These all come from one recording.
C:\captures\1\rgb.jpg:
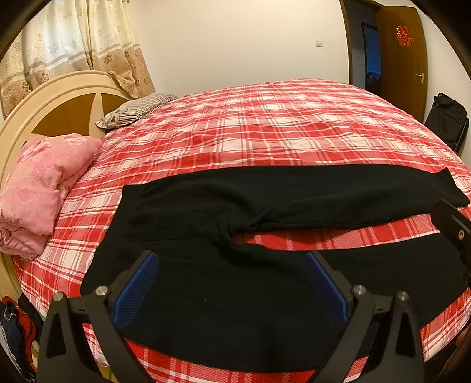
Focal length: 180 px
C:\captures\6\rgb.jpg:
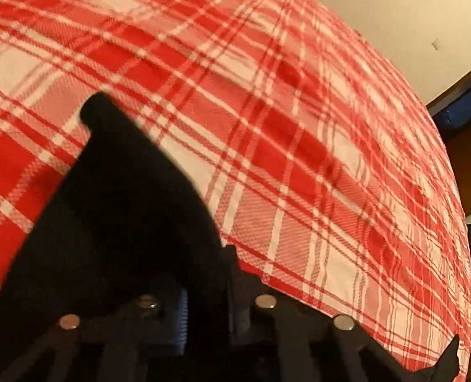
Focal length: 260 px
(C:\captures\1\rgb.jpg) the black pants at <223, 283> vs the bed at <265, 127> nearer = black pants
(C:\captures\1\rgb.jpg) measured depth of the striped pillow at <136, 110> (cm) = 94.5
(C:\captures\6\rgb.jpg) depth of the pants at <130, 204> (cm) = 11.9
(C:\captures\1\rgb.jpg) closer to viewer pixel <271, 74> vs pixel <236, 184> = pixel <236, 184>
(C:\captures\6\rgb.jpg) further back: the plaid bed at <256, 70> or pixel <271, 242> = plaid bed at <256, 70>
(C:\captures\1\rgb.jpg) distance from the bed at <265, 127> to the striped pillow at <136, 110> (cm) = 92.2
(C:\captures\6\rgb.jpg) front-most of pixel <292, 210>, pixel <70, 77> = pixel <70, 77>
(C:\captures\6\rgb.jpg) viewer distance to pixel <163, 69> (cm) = 19.7
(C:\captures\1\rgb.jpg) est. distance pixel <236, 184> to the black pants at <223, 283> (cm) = 16.2
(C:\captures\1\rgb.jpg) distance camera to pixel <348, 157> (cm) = 32.4
